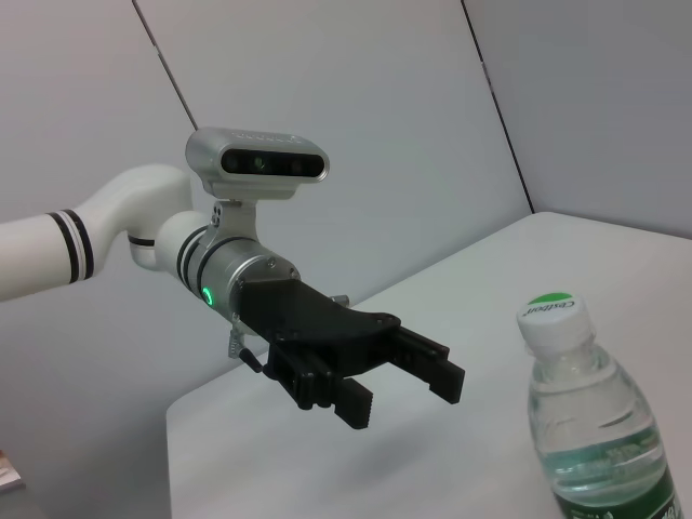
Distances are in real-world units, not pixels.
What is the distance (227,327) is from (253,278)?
0.440m

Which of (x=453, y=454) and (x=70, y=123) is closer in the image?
(x=453, y=454)

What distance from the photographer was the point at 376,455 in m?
0.570

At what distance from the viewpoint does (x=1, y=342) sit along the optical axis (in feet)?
2.555

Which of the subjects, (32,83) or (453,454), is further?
(32,83)

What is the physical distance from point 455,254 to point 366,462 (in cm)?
43.3

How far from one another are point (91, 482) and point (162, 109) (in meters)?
0.483

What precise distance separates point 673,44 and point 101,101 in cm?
60.1

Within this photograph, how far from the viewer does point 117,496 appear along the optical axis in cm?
86.6

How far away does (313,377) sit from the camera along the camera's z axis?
1.213 ft

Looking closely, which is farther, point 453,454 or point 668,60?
point 668,60

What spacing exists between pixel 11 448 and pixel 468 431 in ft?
1.912

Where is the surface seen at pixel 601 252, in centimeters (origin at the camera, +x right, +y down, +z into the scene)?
(28.5, -1.0, 75.7)

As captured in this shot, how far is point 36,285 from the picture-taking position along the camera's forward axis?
0.488m

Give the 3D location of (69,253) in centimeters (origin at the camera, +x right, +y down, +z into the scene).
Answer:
(-21.1, -0.6, 49.1)

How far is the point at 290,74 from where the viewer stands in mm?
822

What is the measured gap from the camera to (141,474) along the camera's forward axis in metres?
0.870

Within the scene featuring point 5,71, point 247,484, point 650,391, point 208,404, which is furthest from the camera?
point 208,404

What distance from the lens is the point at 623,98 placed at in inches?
27.50

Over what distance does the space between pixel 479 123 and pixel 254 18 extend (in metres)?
0.338

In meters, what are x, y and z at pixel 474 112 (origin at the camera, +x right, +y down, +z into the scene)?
(0.169, -0.207, 0.918)

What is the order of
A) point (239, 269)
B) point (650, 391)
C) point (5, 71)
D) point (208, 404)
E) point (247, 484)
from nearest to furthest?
point (239, 269) → point (650, 391) → point (247, 484) → point (5, 71) → point (208, 404)

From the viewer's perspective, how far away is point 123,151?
30.52 inches
